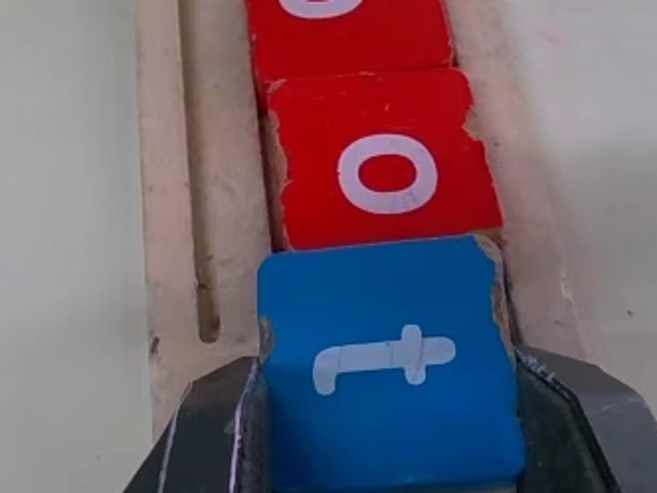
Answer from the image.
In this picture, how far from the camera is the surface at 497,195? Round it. 12 cm.
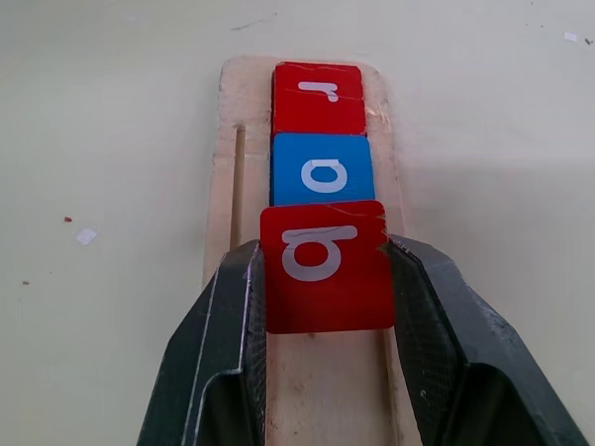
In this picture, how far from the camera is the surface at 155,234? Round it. 12 cm.
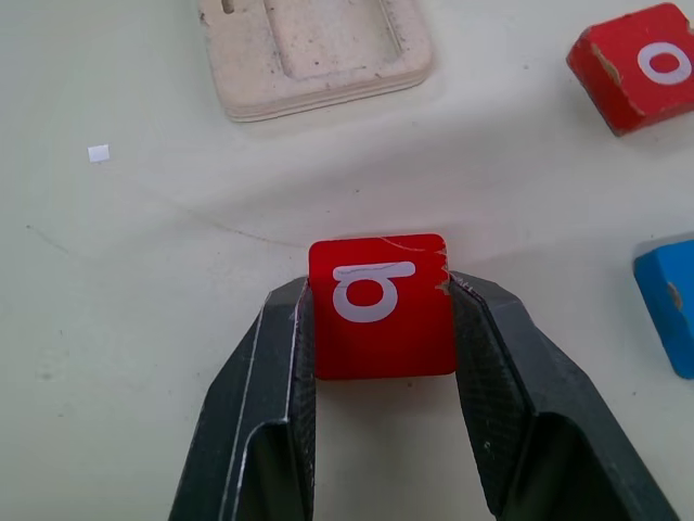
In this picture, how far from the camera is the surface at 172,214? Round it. 11 cm.
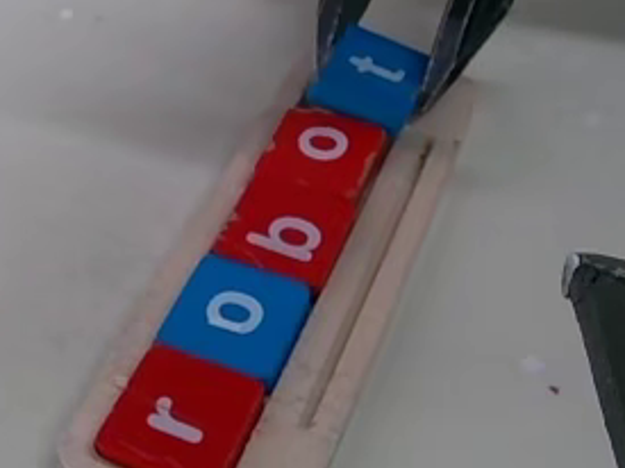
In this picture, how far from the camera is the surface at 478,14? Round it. 27 cm.
